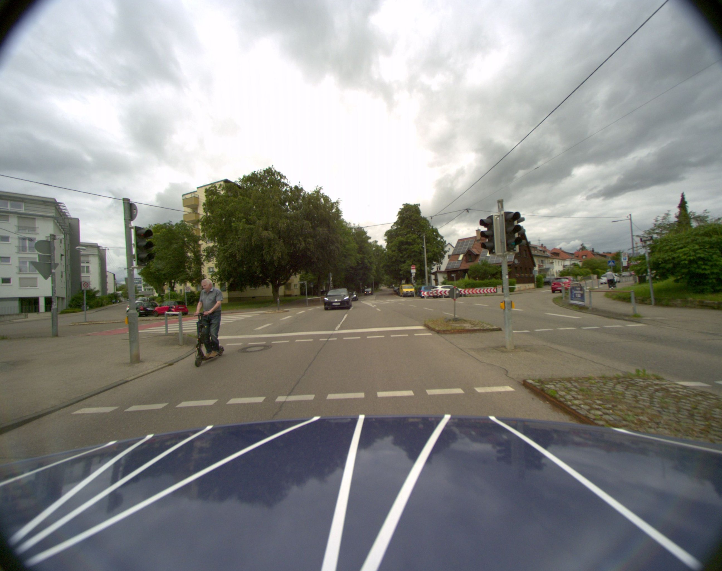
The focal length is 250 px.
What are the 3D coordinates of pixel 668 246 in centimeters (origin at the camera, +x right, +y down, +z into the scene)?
(1232, -168, 1019)

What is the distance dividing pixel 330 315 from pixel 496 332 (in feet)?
28.9

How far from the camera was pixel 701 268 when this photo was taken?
9144 millimetres

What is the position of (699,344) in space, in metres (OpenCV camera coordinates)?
(8.15, 1.36, 6.12)

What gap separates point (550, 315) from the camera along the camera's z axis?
1174cm

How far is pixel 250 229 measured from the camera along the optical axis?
27.5 m

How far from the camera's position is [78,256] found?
51455 millimetres

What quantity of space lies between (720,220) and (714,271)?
24805 millimetres

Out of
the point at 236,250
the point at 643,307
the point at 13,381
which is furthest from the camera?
the point at 236,250

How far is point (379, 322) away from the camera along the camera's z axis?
11.5 metres

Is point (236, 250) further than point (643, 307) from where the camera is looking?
Yes

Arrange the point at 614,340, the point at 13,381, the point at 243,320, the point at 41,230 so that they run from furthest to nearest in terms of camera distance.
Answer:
the point at 41,230 > the point at 243,320 > the point at 614,340 > the point at 13,381

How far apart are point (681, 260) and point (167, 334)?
20.5 meters

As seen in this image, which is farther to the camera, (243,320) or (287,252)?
(287,252)

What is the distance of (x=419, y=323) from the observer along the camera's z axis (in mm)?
10974

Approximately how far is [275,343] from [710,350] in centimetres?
1070

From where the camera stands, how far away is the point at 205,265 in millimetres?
35995

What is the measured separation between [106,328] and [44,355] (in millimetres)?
10822

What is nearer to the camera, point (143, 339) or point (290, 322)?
point (143, 339)

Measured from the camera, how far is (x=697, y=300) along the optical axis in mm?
9492

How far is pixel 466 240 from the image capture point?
144 feet

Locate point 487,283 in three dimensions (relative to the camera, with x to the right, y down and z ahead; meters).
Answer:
(16.68, -0.68, 33.83)

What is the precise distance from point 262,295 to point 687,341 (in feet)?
163
